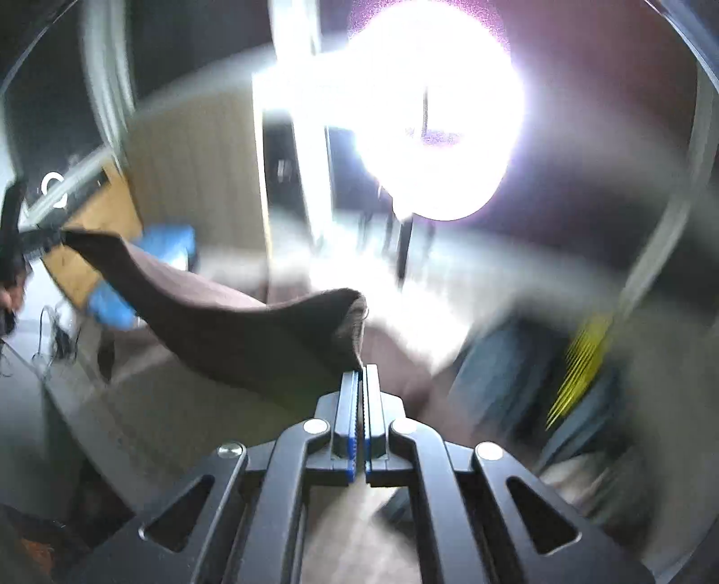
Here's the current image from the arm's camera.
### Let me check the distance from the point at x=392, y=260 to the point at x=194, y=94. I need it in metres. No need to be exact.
about 0.62 m

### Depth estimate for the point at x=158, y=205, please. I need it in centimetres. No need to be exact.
about 61 cm

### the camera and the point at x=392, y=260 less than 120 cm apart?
yes

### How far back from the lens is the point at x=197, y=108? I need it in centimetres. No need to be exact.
about 43 cm

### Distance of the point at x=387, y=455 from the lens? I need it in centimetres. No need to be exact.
about 7 cm

